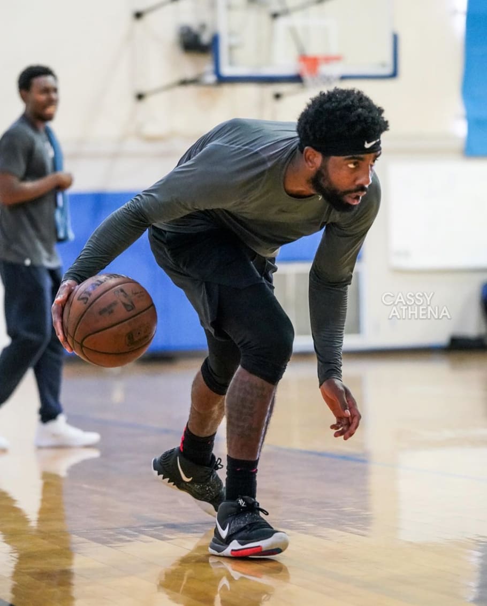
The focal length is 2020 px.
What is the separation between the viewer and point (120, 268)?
62.0ft

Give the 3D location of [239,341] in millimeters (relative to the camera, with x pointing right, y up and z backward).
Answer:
(-11, -107, -5594)

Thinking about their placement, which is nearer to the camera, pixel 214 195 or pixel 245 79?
pixel 214 195

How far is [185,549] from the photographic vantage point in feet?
18.7

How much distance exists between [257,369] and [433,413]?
20.1ft

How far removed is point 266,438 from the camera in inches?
391

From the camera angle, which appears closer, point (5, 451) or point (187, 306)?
point (5, 451)

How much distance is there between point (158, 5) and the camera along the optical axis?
19.4m

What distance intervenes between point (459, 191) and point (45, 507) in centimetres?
1449

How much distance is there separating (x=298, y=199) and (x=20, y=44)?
45.4 ft

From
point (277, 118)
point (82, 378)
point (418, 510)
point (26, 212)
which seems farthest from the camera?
point (277, 118)

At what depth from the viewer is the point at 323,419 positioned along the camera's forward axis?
1120 cm

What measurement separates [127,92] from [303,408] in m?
7.88

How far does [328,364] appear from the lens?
5.85 metres

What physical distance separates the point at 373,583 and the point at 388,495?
2.24 meters

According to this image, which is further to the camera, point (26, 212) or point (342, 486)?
point (26, 212)

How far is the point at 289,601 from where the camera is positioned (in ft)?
15.0

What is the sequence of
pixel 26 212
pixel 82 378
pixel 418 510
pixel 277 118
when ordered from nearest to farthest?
pixel 418 510 < pixel 26 212 < pixel 82 378 < pixel 277 118

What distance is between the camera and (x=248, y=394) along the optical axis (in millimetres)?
5523

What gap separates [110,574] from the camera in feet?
16.8

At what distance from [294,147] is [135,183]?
14393mm

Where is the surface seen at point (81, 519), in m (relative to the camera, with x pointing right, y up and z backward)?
(-0.52, -0.70, -6.52)

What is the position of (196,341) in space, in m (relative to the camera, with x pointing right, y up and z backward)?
(-0.45, -0.37, -19.44)
